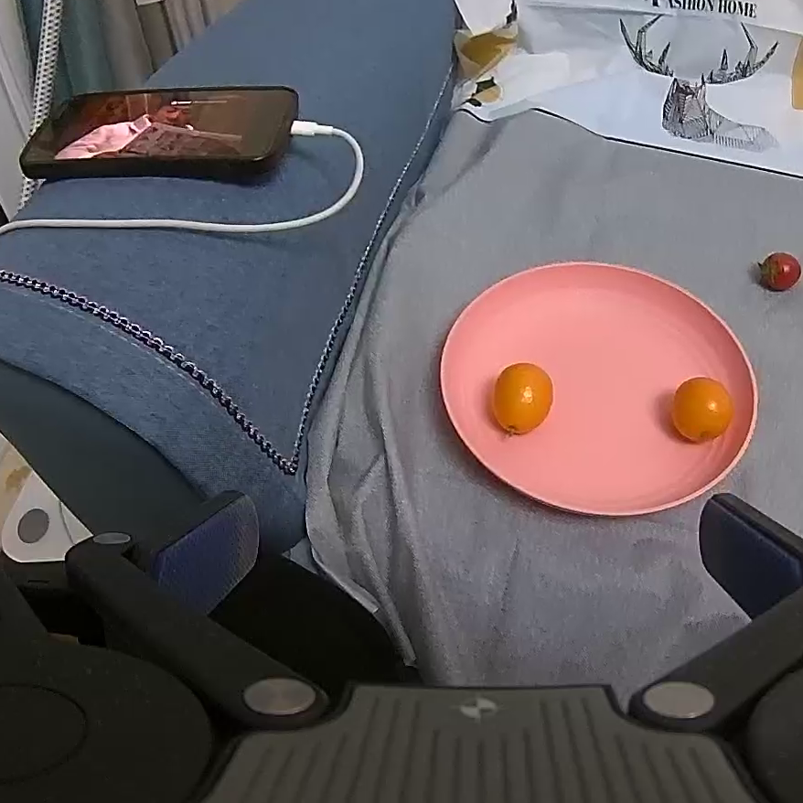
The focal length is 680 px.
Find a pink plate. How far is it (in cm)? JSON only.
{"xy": [615, 336], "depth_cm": 45.9}
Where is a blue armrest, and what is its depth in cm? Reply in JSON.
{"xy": [204, 344], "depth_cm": 29.2}
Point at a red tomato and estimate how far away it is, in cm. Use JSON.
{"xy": [777, 270], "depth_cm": 49.9}
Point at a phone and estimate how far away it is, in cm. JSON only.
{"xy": [224, 133], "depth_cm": 34.1}
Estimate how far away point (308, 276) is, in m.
0.370
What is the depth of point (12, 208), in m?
0.939
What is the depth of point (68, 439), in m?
0.279
